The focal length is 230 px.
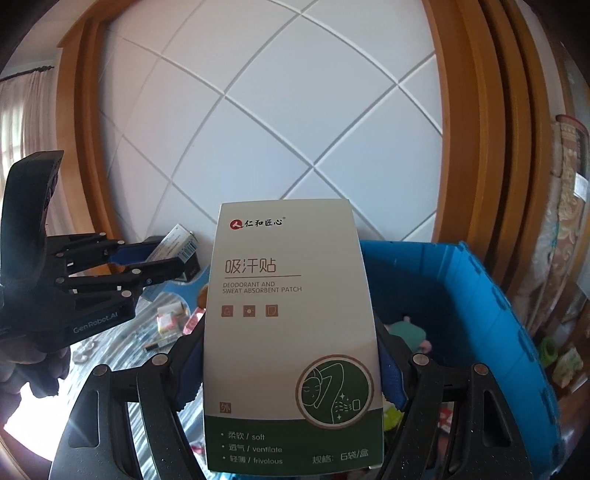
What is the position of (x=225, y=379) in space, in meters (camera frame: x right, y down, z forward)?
(-0.028, 0.055, 0.082)

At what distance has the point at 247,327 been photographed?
0.307 feet

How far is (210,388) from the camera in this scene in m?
0.078

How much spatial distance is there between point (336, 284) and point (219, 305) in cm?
5.5

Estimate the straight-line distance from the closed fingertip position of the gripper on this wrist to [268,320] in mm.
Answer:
36

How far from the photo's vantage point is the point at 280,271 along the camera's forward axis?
108 mm

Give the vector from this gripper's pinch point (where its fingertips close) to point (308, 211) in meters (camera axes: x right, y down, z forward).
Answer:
(0.008, -0.058, 0.000)

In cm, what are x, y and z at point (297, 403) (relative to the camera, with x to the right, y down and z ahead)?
(0.2, 6.2, 7.7)

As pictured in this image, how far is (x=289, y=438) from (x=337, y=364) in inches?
1.51

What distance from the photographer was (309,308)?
3.90 inches

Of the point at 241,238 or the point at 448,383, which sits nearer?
the point at 448,383

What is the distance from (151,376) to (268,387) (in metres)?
0.047

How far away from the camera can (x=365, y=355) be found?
0.284 feet

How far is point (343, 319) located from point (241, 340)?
4.5 cm

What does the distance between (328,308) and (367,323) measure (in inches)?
0.78

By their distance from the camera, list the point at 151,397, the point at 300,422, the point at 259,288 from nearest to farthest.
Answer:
1. the point at 151,397
2. the point at 300,422
3. the point at 259,288

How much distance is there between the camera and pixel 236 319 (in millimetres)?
95

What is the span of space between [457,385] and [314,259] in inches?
3.50

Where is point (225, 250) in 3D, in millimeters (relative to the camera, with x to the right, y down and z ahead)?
(-35, 1, 114)

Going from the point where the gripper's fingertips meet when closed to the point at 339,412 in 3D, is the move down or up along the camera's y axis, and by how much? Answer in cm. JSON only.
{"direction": "down", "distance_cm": 3.1}

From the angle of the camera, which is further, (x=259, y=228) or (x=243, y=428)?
(x=259, y=228)

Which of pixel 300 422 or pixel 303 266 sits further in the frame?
pixel 303 266

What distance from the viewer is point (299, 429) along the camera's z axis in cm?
7.0

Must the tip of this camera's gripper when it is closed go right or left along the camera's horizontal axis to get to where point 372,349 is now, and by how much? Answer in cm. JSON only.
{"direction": "right", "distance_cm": 3.4}

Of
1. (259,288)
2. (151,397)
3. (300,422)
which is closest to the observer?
(151,397)

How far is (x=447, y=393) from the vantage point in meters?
0.059

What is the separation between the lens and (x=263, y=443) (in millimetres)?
66
